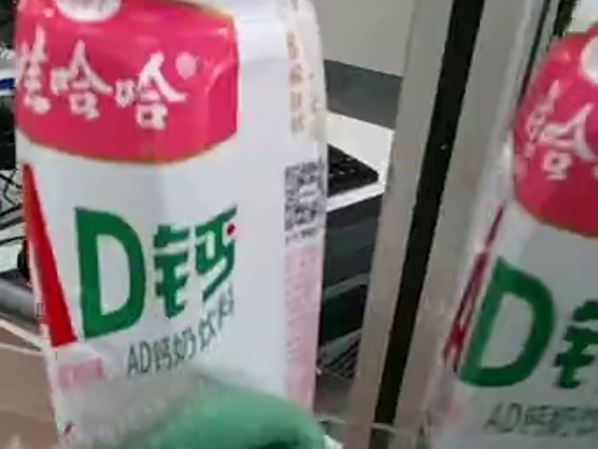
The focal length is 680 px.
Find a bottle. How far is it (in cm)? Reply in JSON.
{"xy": [171, 117], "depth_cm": 10.6}
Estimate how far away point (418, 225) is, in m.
0.256
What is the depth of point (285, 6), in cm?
11.5
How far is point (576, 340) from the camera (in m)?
0.111
